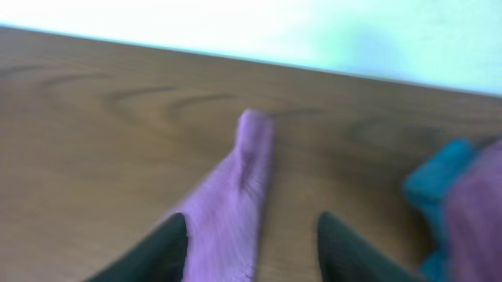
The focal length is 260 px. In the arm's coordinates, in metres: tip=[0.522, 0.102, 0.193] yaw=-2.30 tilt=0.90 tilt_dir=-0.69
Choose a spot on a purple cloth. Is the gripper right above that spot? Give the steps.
Purple cloth: pixel (222, 207)
Where the gripper would land: (257, 256)
Offset right in the picture ≈ -0.038 m
Offset up in the picture ≈ 0.048 m
Picture right, in the arm's axes = (cos(yaw), sin(yaw)) = (cos(-2.30), sin(-2.30)) = (-0.666, -0.746)
Picture up, in the arm's axes = (-sin(yaw), cos(yaw)) = (0.746, -0.666)
Move = offset right × picture right + offset up × picture up = -0.038 × (-0.666, -0.746) + 0.048 × (0.746, -0.666) = (0.061, -0.004) m
Goal = tip + move = (0.522, 0.102) + (0.061, -0.004) = (0.583, 0.098) m
Distance to move = √(0.061² + (-0.004)²) = 0.061 m
Lined up (within 0.02 m)? 0.061 ≥ 0.02, so no
